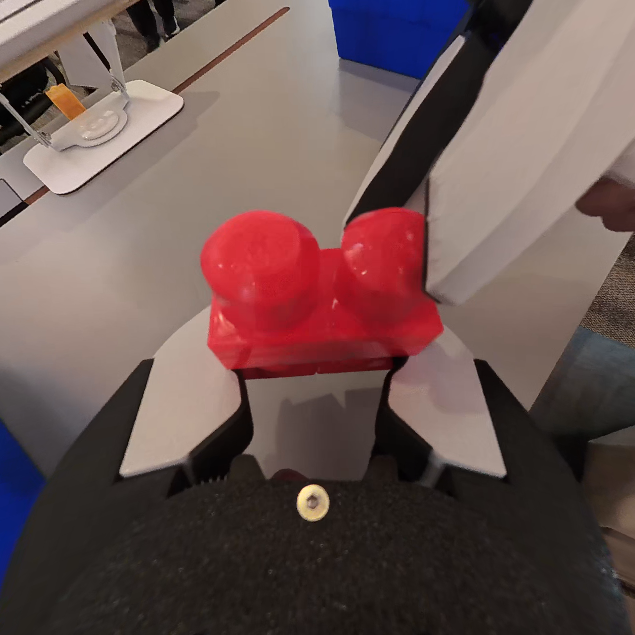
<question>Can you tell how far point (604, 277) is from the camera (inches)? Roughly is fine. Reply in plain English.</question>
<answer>In this image, the depth of point (604, 277) is roughly 8 inches.</answer>
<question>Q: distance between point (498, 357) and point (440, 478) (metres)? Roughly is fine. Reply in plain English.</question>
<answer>The distance from point (498, 357) to point (440, 478) is 0.16 metres.</answer>
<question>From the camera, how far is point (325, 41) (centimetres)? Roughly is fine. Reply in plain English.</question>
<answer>Point (325, 41) appears at a camera distance of 41 centimetres.</answer>
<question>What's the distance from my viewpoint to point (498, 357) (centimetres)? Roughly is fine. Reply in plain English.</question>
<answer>Point (498, 357) sits 19 centimetres from the camera.</answer>
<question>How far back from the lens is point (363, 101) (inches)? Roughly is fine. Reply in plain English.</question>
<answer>The z-distance from the camera to point (363, 101) is 13 inches.</answer>
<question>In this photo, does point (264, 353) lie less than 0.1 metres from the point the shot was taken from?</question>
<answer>Yes.</answer>
